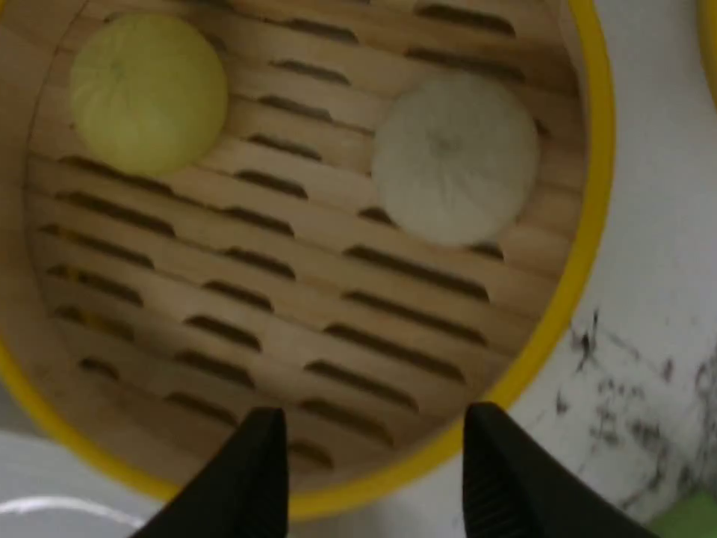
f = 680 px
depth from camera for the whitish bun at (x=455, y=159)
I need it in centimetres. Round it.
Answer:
About 23 cm from the camera.
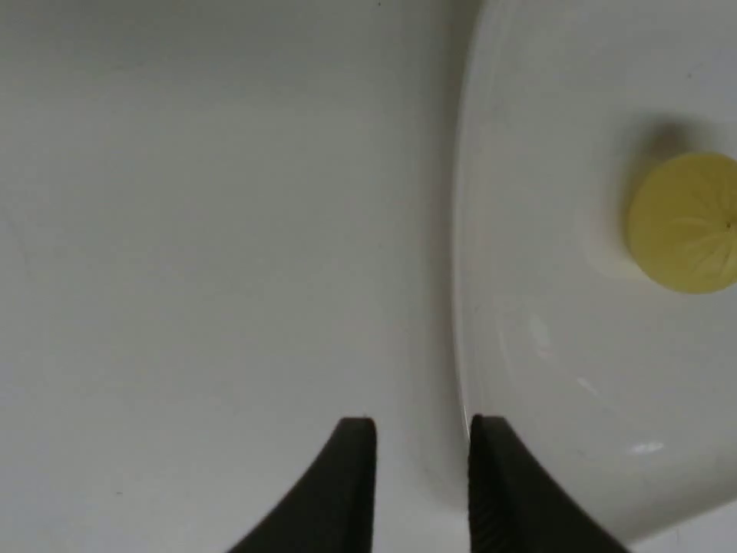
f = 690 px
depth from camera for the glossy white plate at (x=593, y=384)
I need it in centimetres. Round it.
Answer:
About 28 cm from the camera.
